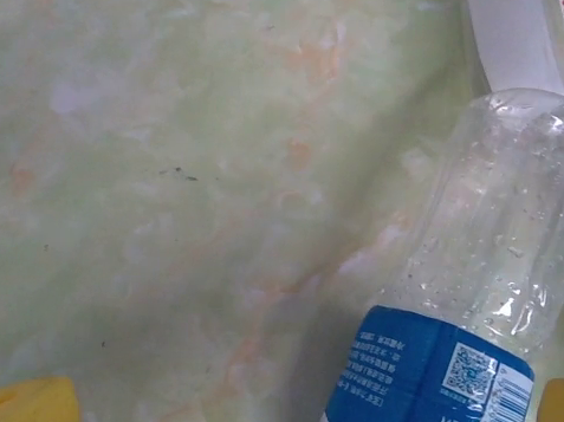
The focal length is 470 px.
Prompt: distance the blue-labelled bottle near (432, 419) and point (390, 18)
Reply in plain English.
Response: It comes to 194 mm.

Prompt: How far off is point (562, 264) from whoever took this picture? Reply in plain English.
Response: Approximately 151 mm.

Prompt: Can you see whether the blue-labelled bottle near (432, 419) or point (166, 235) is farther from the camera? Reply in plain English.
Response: point (166, 235)

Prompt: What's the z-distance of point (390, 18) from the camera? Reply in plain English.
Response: Looks like 240 mm.

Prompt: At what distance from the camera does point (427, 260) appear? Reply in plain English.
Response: Around 157 mm.

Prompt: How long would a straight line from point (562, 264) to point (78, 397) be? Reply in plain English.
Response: The distance is about 186 mm.

